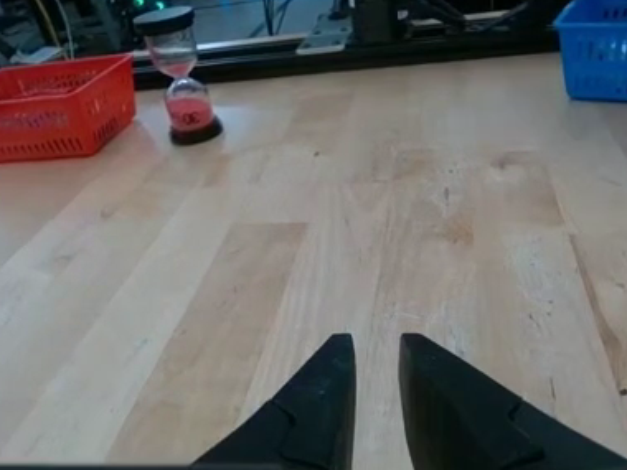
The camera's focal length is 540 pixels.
### Which is farther away in this picture, the spot at pixel [451, 439] or the spot at pixel [553, 65]?
A: the spot at pixel [451, 439]
B: the spot at pixel [553, 65]
B

### Is the spot at pixel [566, 361] more in the foreground than the spot at pixel [38, 361]?
A: Yes
B: No
A

### Does the gap between the lens and the spot at pixel [449, 292] exceed 4 inches?
A: Yes
B: No
A

### What is the Euclidean distance between the spot at pixel [553, 65] and the spot at pixel [38, 361]?
A: 18.0 inches
B: 4.9 inches
C: 9.4 inches
A

### which is nearer, the spot at pixel [88, 134] or the spot at pixel [579, 363]
A: the spot at pixel [579, 363]
B: the spot at pixel [88, 134]
A

### What is the Euclidean distance between the spot at pixel [451, 439] and the spot at pixel [449, 292]?
A: 1.9 inches
B: 3.7 inches
C: 7.0 inches
D: 1.0 inches
C

